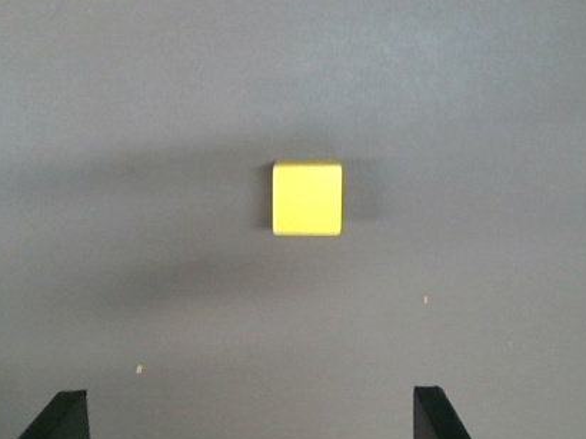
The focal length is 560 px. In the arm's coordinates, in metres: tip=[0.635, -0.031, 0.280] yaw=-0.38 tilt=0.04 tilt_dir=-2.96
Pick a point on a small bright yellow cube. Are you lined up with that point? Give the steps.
Small bright yellow cube: at (305, 186)
Where the gripper would land: (281, 234)
Offset right in the image: about 0.016 m
Offset up in the image: about 0.035 m
Image right, in the arm's axes = (cos(yaw), sin(yaw)) = (cos(-0.38), sin(-0.38)) = (0.929, -0.371)
Image up, in the arm's axes = (-sin(yaw), cos(yaw)) = (0.371, 0.929)
Move = offset right * image right + offset up * image up = 0.016 * (0.929, -0.371) + 0.035 * (0.371, 0.929) = (0.028, 0.027) m
Target = tip + move = (0.635, -0.031) + (0.028, 0.027) = (0.663, -0.004) m
Length of the move = sqrt(0.028^2 + 0.027^2) = 0.039 m
Lined up (within 0.02 m)? 0.039 >= 0.02, so no
